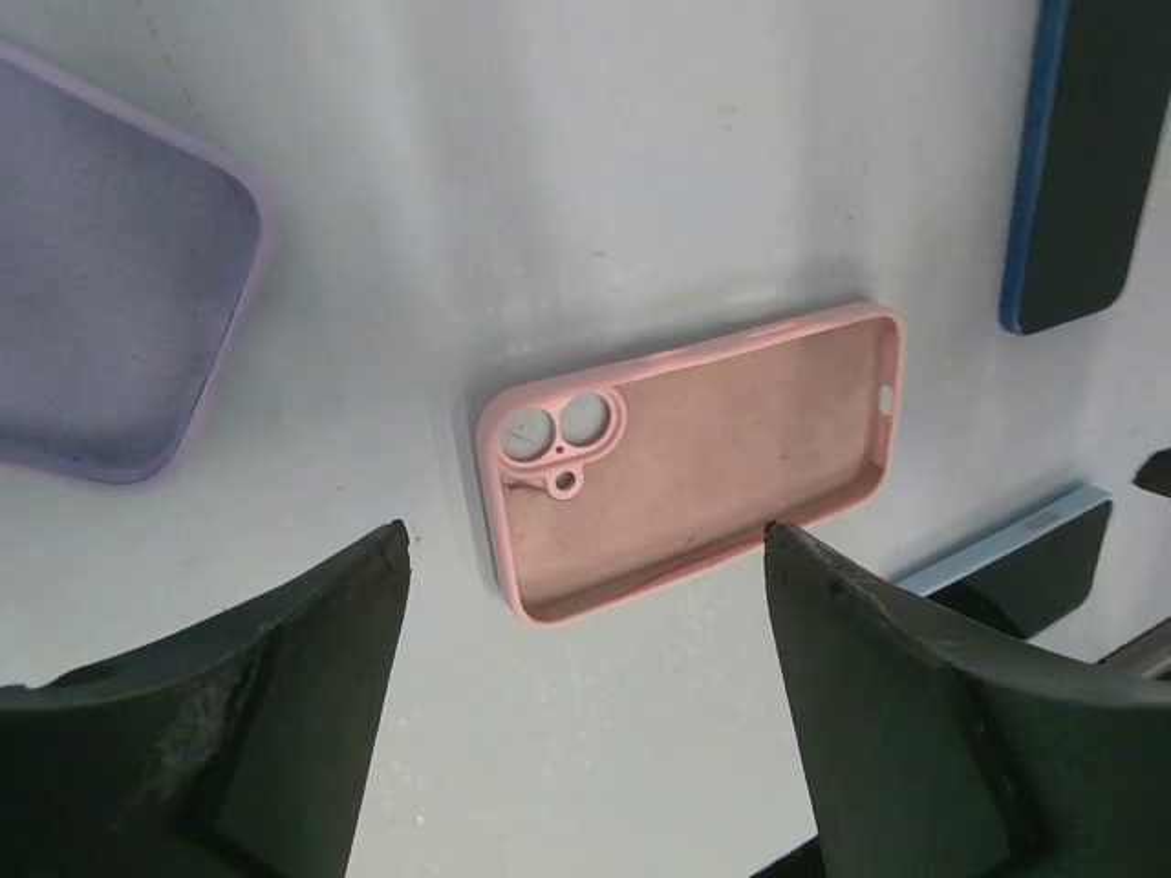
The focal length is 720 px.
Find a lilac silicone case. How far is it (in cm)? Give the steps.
Pixel: (136, 238)
Edge pixels: (136, 110), (136, 480)
Size in the image = 480 - 110 = 370 px
Actual size ≈ 7.5 cm
Depth = focal length × actual size / size in the image = 720 × 7.5 / 370 = 14.6 cm
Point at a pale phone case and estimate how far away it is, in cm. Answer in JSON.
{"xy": [734, 434], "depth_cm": 23.4}
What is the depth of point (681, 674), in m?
0.263
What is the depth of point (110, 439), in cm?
15.3
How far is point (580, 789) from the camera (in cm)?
25.9
